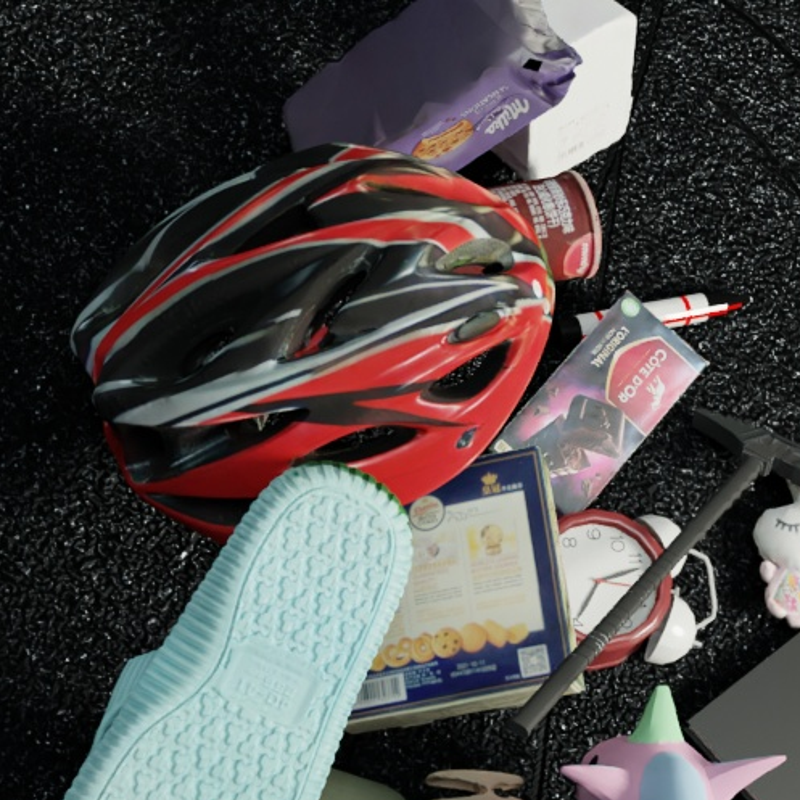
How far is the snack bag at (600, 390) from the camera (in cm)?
96.4
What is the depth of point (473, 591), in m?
0.84
